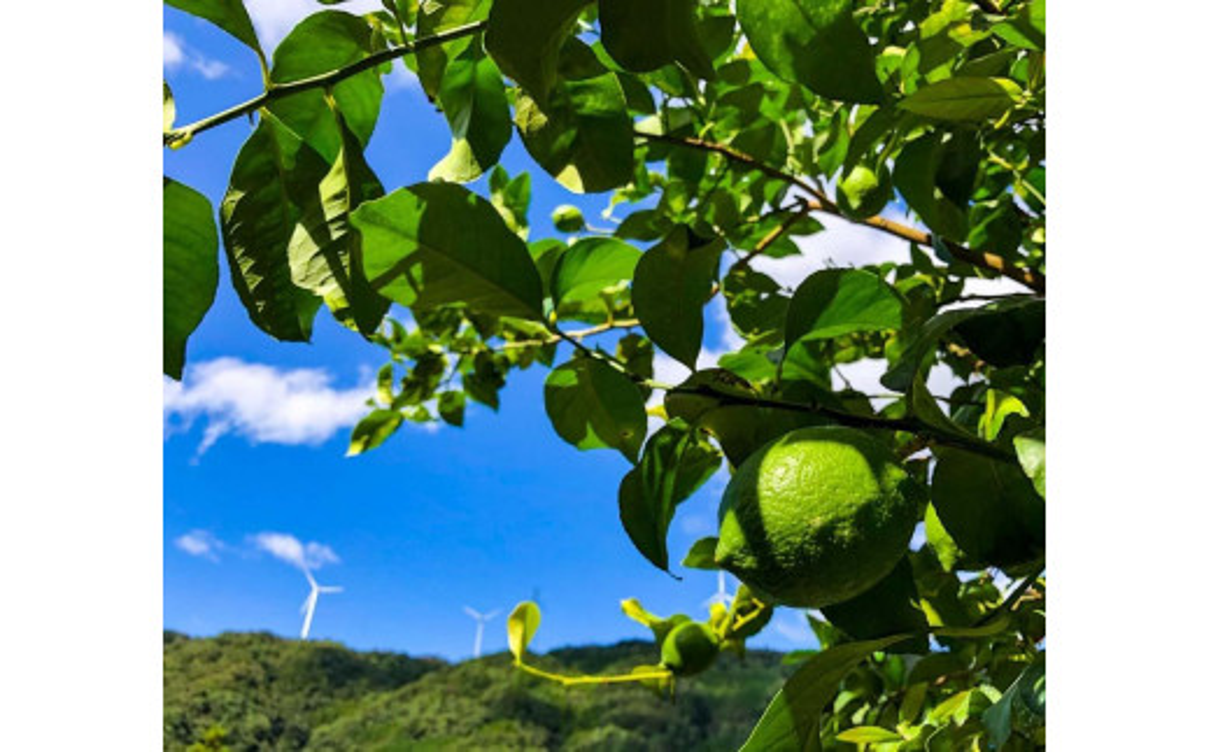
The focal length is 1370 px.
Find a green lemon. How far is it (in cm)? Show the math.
Pixel: (818, 518)
Endpoints: (716, 557), (914, 480)
Span in pixels = √((914 - 716)² + (557 - 480)²) = 212 px
True span ≈ 7.7 cm
Depth = focal length × true span / span in pixels = 1370 × 7.7 / 212 = 49.8 cm
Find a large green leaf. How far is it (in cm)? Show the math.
Pixel: (338, 240)
Endpoints: (338, 112), (341, 317)
Span in pixels = √((341 - 338)² + (317 - 112)²) = 205 px
True span ≈ 7.9 cm
Depth = focal length × true span / span in pixels = 1370 × 7.9 / 205 = 52.8 cm
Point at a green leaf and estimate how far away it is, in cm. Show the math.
Pixel: (268, 226)
Endpoints: (268, 115), (273, 336)
Span in pixels = √((273 - 268)² + (336 - 115)²) = 221 px
True span ≈ 9.0 cm
Depth = focal length × true span / span in pixels = 1370 × 9.0 / 221 = 55.8 cm
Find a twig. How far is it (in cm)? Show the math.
Pixel: (317, 82)
Endpoints: (164, 138), (485, 22)
Span in pixels = √((485 - 164)² + (138 - 22)²) = 341 px
True span ≈ 13.4 cm
Depth = focal length × true span / span in pixels = 1370 × 13.4 / 341 = 53.8 cm
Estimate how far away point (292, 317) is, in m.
0.56
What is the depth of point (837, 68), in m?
0.50
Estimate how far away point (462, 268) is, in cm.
52.9
